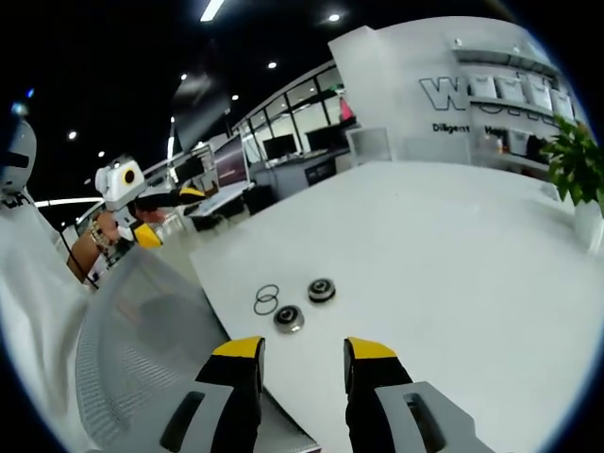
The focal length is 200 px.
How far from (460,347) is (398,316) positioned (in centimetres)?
9.7

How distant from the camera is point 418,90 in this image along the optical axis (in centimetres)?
157.0

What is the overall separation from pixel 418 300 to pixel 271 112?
513.6 cm

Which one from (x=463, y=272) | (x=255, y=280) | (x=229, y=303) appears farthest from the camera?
(x=255, y=280)

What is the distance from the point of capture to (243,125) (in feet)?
15.748

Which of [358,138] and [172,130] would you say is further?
[172,130]

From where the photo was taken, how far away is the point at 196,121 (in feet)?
2.179

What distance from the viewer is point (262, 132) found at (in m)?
4.615

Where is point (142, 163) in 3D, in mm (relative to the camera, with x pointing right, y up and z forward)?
(-4539, 2195, 3919)

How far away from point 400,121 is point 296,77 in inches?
92.47

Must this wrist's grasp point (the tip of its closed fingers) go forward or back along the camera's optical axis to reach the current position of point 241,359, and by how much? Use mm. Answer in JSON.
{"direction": "back", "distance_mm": 48}

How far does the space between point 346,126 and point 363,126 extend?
23.5 cm

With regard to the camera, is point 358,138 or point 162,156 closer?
point 358,138

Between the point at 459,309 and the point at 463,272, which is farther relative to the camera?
the point at 463,272

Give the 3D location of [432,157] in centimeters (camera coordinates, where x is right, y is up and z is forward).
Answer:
(81.5, 53.7, 99.2)

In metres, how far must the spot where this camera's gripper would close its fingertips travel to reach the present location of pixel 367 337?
0.132

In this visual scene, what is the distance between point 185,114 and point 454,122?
2.659 m

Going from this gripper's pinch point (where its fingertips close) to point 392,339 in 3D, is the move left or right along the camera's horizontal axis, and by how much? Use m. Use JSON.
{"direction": "right", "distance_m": 0.102}

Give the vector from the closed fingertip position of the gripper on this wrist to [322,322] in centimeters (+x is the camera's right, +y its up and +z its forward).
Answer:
(2.1, -5.0, 13.5)

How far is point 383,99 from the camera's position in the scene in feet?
6.252

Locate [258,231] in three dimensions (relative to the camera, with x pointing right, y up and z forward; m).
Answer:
(-0.148, 0.032, 0.625)

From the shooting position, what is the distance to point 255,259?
0.473 metres

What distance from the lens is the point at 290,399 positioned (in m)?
0.170

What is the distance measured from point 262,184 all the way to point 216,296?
2.691 m

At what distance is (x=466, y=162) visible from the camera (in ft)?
2.705

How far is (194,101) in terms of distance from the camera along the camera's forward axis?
59.8 cm

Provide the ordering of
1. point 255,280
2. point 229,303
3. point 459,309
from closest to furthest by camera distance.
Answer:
point 459,309 → point 229,303 → point 255,280
